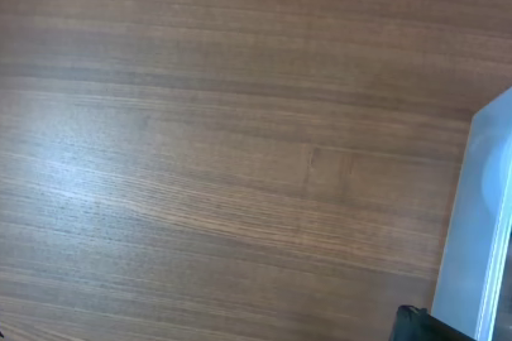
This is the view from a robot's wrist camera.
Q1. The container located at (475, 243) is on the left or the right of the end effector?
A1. Right

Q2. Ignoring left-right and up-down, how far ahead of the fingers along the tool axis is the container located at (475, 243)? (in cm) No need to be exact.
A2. 19 cm

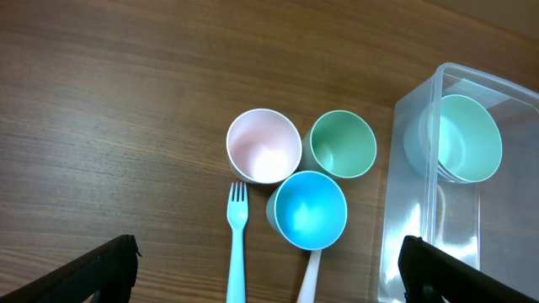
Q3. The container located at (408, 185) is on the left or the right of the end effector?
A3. Right

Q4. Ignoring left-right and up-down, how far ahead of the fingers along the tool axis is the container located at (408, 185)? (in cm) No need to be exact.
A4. 22 cm

